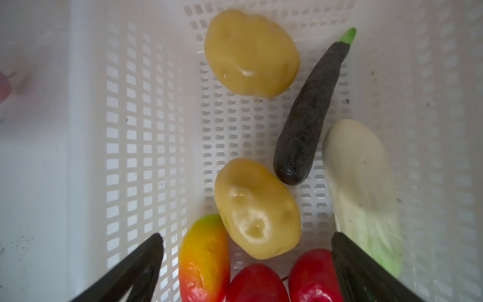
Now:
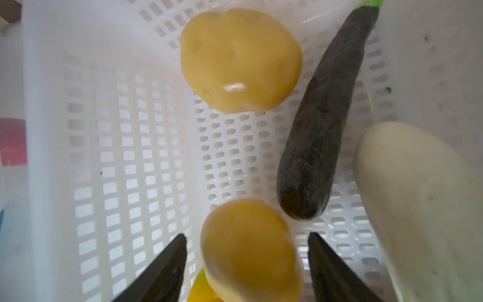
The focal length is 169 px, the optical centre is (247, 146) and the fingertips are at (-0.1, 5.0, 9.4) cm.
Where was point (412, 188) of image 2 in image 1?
[355, 157]
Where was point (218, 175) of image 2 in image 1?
[215, 146]
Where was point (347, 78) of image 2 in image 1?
[329, 87]
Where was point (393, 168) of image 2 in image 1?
[347, 145]
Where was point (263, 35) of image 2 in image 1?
[279, 42]
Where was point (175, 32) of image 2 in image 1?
[200, 15]
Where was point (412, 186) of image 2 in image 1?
[356, 156]
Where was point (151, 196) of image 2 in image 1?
[160, 151]
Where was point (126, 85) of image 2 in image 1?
[150, 48]
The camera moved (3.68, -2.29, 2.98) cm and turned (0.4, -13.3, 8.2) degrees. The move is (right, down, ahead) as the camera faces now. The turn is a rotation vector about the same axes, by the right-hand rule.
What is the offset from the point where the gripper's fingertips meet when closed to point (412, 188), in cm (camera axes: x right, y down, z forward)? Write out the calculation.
Same point in image 1: (355, 157)
Lens distortion: small
Without the rotation = (355, 157) rotated by (-0.4, 13.3, -8.2) degrees = (422, 139)
Parallax in y = 139 - 188 = -49 px
Pixels from centre = 139 - 146 = -7 px
Depth = (focal length × move down - pixels from centre × move ahead) / parallax = (169 × (-2.29) - (-7) × 2.98) / (-49) = (-387.01 - (-20.86)) / (-49) = -366.15 / (-49) = 7.5 cm
Right of the camera ≈ 7.3 cm
Down from the camera ≈ 1.7 cm
Offset = (right, down, depth) - fingertips = (7.3, 1.7, 7.5) - (-0.1, 5.0, 9.4) = (7.4, -3.3, -1.9) cm
Is that point where the fingertips would close? no
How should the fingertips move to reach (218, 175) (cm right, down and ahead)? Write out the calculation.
Same point in image 1: (215, 146)
Lens distortion: small
Without the rotation = (215, 146) rotated by (-0.4, 13.3, -8.2) degrees = (255, 149)
Parallax in x = 255 - 218 = 37 px
Pixels from centre = 255 - 247 = 8 px
Depth = (focal length × move right - pixels from centre × move ahead) / parallax = (169 × 3.68 - 8 × 2.98) / 37 = (621.92 - 23.84) / 37 = 598.08 / 37 = 16.2 cm
Right of the camera ≈ -2.8 cm
Down from the camera ≈ 2.6 cm
Offset = (right, down, depth) - fingertips = (-2.8, 2.6, 16.2) - (-0.1, 5.0, 9.4) = (-2.7, -2.4, 6.8) cm
Is that point where the fingertips would close? no
